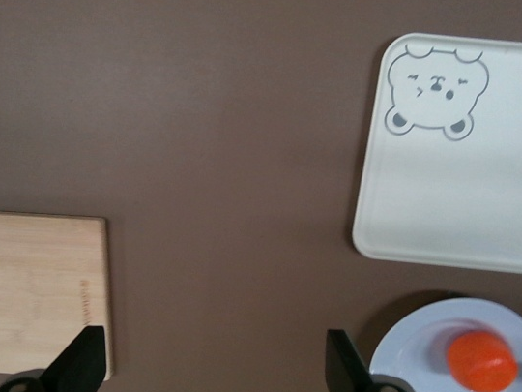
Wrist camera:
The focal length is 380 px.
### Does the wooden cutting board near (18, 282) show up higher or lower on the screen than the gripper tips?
The wooden cutting board near (18, 282) is higher in the photo.

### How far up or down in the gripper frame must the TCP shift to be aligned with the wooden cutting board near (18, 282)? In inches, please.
For the arm to point straight at the wooden cutting board near (18, 282), its up/down shift in the gripper frame is 2.6 in down.

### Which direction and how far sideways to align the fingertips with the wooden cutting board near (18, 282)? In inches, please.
To be in line with the wooden cutting board near (18, 282), the fingertips should slide 11.4 in to the left.

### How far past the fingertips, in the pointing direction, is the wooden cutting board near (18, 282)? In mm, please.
The forward distance from the fingertips along the tool axis to the wooden cutting board near (18, 282) is 332 mm.

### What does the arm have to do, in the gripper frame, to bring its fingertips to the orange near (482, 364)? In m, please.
The TCP reaches the orange near (482, 364) after a tool-frame translation of 0.303 m to the right, 0.150 m down and 0.272 m forward.

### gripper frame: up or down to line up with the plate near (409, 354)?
To aim directly at the plate near (409, 354), the end effector must shift, in its own frame, down.

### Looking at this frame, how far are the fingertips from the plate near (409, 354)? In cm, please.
The plate near (409, 354) lies roughly 43.7 cm from the fingertips.

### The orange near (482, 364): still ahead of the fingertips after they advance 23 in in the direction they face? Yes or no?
no

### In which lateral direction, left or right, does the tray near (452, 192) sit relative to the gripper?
With the gripper as reference, the tray near (452, 192) sits to the right.

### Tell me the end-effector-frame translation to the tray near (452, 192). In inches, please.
Measured from the fingertips in the end effector's frame, the tray near (452, 192) lies 10.8 in to the right, 2.2 in up and 11.9 in forward.

